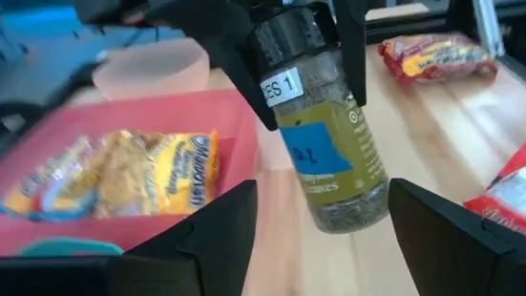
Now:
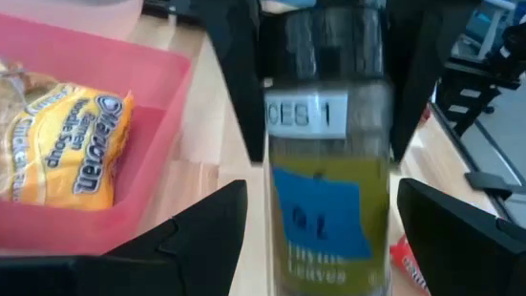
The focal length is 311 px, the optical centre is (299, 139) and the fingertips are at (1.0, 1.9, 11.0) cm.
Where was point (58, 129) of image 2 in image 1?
[170, 166]
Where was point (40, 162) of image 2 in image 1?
[164, 191]
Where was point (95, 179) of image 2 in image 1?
[201, 197]
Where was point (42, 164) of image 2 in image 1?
[166, 192]
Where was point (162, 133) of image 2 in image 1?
[237, 153]
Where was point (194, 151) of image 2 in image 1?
[272, 162]
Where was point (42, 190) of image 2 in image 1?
[170, 210]
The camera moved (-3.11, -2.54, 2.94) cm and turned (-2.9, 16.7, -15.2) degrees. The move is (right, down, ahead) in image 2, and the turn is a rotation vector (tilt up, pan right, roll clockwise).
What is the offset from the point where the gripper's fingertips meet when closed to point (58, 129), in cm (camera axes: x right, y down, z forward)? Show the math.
In image 1: (170, 166)
Lens distortion: small
Without the rotation = (170, 166) rotated by (2.9, -16.7, 15.2) degrees = (45, 99)
Parallax in y = 99 − 129 = -30 px
Pixels from centre = 99 − 139 = -40 px
Depth = (focal length × move down − pixels from centre × move ahead) / parallax = (311 × (-2.54) − (-40) × 2.94) / (-30) = (-789.94 − (-117.6)) / (-30) = -672.34 / (-30) = 22.4 cm
Right of the camera ≈ -17.6 cm
Down from the camera ≈ -0.7 cm
From the fingertips = (right, down, depth) − fingertips = (-17.6, -0.7, 22.4) − (1.0, 1.9, 11.0) = (-18.6, -2.6, 11.4) cm
Between the fingers? no
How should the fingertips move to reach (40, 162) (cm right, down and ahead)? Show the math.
In image 1: (164, 191)
Lens distortion: small
Without the rotation = (164, 191) rotated by (2.9, -16.7, 15.2) degrees = (29, 126)
Parallax in y = 126 − 162 = -36 px
Pixels from centre = 126 − 139 = -13 px
Depth = (focal length × move down − pixels from centre × move ahead) / parallax = (311 × (-2.54) − (-13) × 2.94) / (-36) = (-789.94 − (-38.22)) / (-36) = -751.72 / (-36) = 20.9 cm
Right of the camera ≈ -17.7 cm
Down from the camera ≈ 1.6 cm
From the fingertips = (right, down, depth) − fingertips = (-17.7, 1.6, 20.9) − (1.0, 1.9, 11.0) = (-18.7, -0.3, 9.9) cm
Between the fingers? no
